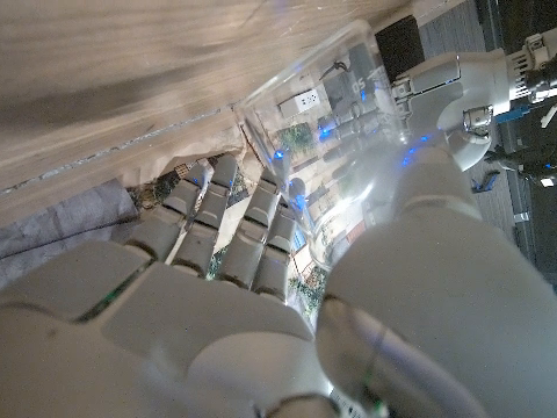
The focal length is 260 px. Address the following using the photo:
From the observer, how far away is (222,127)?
57.1 cm

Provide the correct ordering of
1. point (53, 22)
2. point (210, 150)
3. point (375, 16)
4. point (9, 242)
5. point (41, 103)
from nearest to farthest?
point (53, 22)
point (41, 103)
point (375, 16)
point (9, 242)
point (210, 150)

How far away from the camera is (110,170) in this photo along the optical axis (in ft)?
1.139

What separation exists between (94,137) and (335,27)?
21.8cm

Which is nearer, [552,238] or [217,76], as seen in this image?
[217,76]

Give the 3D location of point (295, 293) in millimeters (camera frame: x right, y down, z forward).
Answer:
(44, 225, 745)

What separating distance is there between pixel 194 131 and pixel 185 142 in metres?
0.087

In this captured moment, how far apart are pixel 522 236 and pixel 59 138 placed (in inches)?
94.25

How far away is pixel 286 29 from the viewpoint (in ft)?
0.578

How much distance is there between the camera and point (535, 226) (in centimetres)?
179.2

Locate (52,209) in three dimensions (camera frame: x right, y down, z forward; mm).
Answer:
(-378, 1, 389)

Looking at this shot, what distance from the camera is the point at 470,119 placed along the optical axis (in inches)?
12.60

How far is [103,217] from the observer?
1.453ft

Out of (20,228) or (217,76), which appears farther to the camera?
(20,228)

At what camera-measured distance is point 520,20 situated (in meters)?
1.468

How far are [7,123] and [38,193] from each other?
21.6cm

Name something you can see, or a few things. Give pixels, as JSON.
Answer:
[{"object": "beaker", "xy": [360, 128]}]

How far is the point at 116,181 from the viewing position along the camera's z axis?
0.455 meters
